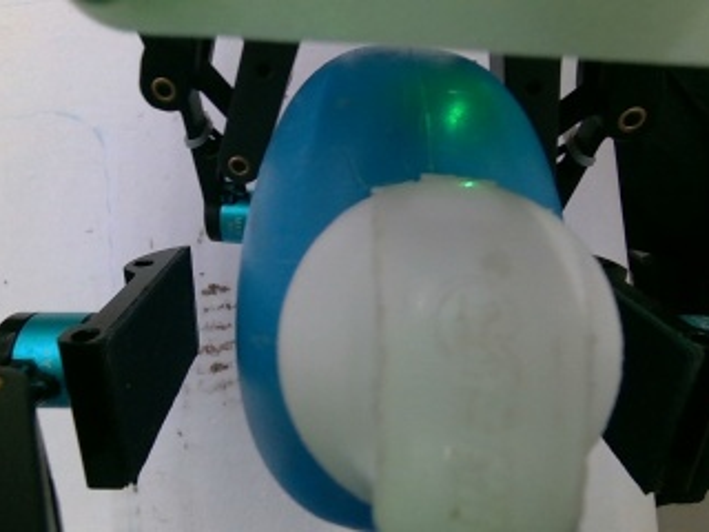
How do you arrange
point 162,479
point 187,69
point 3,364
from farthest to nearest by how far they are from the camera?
point 162,479
point 187,69
point 3,364

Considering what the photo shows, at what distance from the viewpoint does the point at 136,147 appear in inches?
11.13

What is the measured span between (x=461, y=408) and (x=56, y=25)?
35.1 centimetres

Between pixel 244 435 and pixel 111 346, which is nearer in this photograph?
pixel 111 346

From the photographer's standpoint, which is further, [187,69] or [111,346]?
[187,69]

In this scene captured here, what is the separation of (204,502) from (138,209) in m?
0.18

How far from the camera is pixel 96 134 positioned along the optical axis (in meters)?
0.28

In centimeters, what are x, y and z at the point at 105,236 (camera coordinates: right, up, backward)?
(-15.0, 1.8, -28.0)

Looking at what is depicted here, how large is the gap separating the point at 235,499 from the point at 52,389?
0.767 feet

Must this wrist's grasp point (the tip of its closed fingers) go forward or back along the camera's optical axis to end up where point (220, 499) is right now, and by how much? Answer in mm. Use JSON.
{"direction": "forward", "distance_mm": 159}

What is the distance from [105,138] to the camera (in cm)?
28.2

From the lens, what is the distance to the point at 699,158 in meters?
0.40

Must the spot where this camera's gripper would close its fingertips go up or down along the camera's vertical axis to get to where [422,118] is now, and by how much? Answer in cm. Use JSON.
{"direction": "up", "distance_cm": 2.8}

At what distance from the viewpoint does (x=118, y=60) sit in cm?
28.6

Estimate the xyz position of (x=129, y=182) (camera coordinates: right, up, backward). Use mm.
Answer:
(-136, 50, -282)

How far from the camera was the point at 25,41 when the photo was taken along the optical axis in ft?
0.94

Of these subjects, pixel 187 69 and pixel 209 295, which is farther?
pixel 209 295

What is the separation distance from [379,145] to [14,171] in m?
0.30

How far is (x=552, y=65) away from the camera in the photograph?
0.372ft

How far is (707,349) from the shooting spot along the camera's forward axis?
0.07 m

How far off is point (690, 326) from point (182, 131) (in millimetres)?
275

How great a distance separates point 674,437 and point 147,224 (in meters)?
0.27

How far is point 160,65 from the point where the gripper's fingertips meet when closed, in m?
0.08

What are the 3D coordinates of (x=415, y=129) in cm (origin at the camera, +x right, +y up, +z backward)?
(0.8, 1.9, -6.6)

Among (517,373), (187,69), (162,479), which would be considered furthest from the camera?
(162,479)

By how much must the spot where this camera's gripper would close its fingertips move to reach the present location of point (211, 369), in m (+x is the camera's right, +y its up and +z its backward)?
(-0.086, -0.053, -0.163)

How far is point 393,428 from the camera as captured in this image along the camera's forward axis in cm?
4.9
